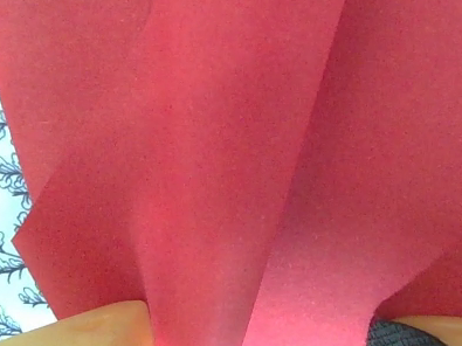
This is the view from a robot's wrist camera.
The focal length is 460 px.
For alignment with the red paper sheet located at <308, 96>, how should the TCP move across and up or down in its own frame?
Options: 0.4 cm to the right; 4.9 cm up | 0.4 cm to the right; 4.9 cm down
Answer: 0.4 cm to the right; 4.9 cm up
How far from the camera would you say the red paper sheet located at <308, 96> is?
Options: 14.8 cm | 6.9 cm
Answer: 6.9 cm
